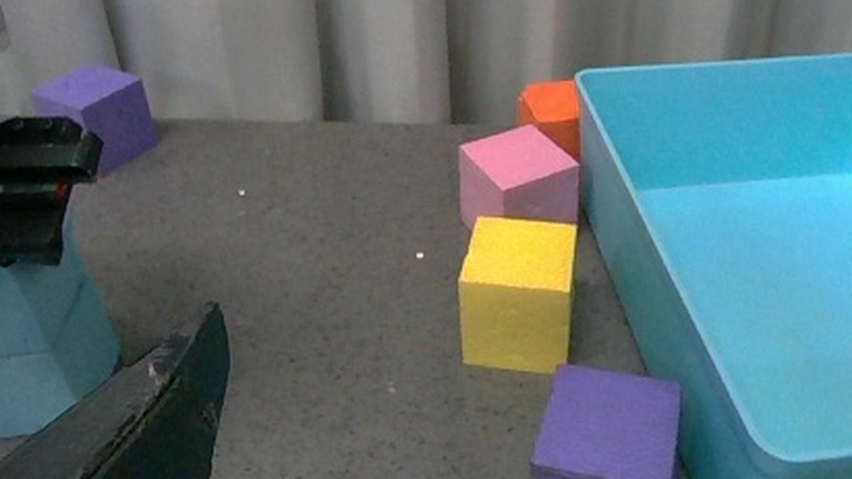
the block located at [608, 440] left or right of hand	right
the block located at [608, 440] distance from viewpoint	35 centimetres
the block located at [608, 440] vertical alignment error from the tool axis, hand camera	down by 21 centimetres
